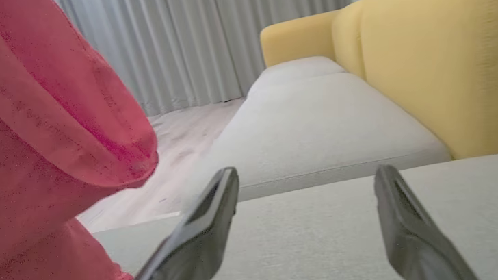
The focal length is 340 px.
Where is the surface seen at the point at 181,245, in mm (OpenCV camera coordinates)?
(-16, 25, 81)

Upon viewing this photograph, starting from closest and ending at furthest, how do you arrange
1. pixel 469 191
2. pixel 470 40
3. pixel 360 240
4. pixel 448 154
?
pixel 360 240, pixel 469 191, pixel 470 40, pixel 448 154

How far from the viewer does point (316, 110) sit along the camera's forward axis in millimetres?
917

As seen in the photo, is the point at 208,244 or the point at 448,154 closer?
the point at 208,244

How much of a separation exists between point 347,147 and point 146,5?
361.9 centimetres

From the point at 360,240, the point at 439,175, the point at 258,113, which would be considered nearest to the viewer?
the point at 360,240

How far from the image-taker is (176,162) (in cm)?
208.1

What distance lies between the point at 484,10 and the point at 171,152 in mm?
2087

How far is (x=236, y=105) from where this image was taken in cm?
349.9

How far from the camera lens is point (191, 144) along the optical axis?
7.884 ft

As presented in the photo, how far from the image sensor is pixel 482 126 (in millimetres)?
541

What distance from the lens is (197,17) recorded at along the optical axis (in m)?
3.690

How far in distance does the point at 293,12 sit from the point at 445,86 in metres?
3.157

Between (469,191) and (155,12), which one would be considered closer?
(469,191)

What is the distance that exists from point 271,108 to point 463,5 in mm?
664

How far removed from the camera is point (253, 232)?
393mm

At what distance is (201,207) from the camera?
96 millimetres

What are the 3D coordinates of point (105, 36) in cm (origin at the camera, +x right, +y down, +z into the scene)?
(-151.8, -110.6, 389.2)

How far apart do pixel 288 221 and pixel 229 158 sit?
370mm

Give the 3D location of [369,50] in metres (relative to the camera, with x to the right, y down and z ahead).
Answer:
(0.511, -0.381, 1.384)

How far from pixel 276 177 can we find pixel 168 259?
0.575m

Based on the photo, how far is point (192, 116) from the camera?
133.00 inches

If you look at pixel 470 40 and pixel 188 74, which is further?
pixel 188 74
